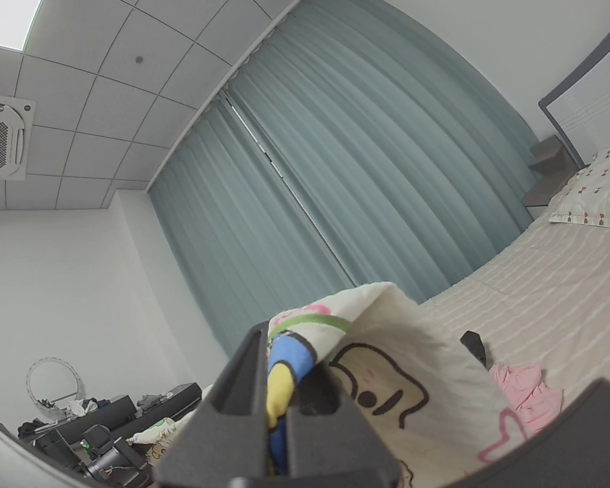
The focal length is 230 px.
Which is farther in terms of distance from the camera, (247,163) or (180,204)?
(180,204)

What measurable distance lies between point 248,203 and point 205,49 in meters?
1.458

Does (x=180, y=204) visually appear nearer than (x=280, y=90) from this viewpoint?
No

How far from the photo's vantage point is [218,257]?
2.272 m

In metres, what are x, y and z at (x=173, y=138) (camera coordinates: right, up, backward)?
(-1.476, 1.161, -2.201)

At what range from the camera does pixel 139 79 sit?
131.9 cm

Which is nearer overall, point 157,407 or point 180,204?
point 157,407

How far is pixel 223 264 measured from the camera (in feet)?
7.391

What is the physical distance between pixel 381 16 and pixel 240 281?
262.1 cm

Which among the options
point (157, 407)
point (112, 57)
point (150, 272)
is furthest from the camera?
point (150, 272)

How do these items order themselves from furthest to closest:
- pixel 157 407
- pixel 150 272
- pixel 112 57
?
pixel 150 272 > pixel 157 407 > pixel 112 57

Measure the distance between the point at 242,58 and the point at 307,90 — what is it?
0.842m

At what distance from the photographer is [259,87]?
1.795 meters

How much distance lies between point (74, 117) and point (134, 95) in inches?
22.46

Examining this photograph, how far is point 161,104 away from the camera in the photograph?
66.93 inches

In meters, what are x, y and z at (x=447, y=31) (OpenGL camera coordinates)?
(1.019, 1.323, -1.048)

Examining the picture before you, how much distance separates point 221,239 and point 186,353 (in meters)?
1.223

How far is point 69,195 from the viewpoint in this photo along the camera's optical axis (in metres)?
1.804

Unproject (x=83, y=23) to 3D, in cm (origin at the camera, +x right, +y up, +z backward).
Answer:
(-140.3, 138.0, -64.7)

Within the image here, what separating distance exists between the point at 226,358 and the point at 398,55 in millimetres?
3219

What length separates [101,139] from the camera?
1561 mm

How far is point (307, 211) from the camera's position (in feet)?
5.935

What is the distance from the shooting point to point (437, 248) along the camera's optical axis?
1.496m
